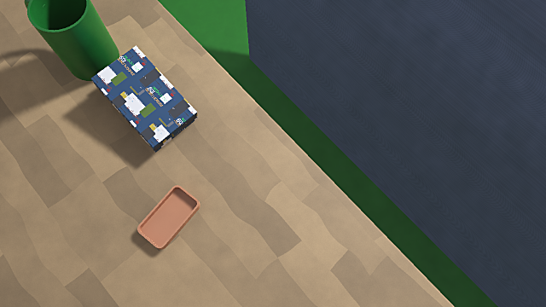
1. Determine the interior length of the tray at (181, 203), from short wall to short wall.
6.8 centimeters.
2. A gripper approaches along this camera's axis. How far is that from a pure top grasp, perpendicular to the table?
21°.
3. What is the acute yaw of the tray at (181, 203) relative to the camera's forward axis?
37°.
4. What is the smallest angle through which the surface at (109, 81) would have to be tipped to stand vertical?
80°.
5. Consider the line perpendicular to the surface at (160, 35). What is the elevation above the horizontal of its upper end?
90°.
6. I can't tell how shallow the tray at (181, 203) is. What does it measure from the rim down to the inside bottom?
0.8 centimeters.
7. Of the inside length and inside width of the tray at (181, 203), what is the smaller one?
3.6 centimeters.
